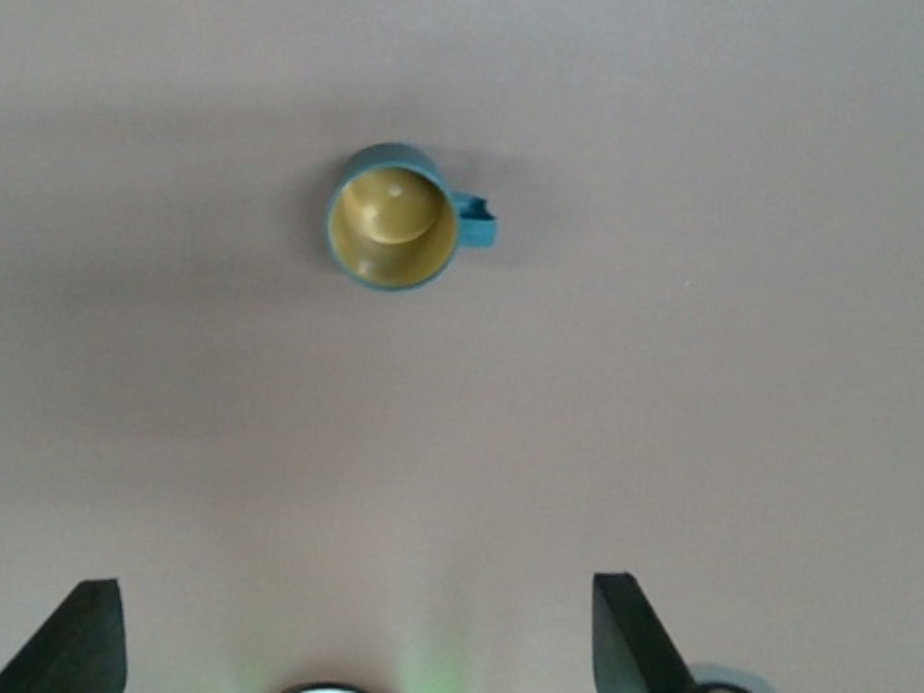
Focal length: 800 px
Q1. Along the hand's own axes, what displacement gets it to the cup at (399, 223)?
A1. Right: 6 mm, up: 67 mm and forward: 408 mm

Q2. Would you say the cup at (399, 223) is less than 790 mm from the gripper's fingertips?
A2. Yes

